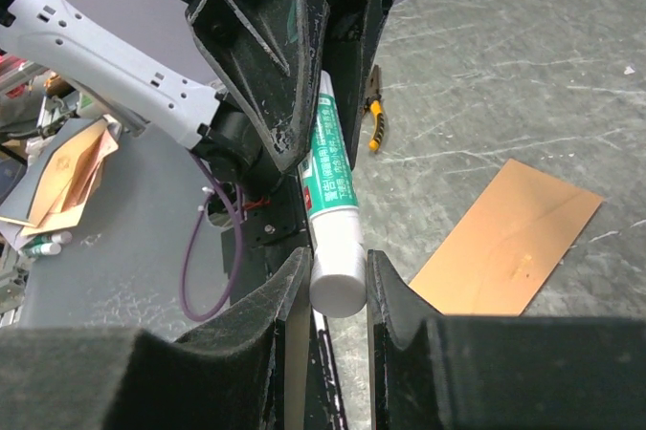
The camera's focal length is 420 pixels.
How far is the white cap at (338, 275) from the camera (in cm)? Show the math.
Physical size ≈ 2.5 cm
Edges: (338, 243), (338, 317)
Size in pixels = 317 − 243 = 74 px
Depth = focal length × physical size / size in pixels = 420 × 2.5 / 74 = 14.2 cm
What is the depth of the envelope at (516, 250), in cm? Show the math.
Physical size ≈ 10.8 cm
Edges: (467, 212), (547, 275)
Size in pixels = √((547 − 467)² + (275 − 212)²) = 102 px
Depth = focal length × physical size / size in pixels = 420 × 10.8 / 102 = 44.5 cm
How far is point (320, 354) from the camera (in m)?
0.453
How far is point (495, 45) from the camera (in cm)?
58.4
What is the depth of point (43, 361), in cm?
3.2
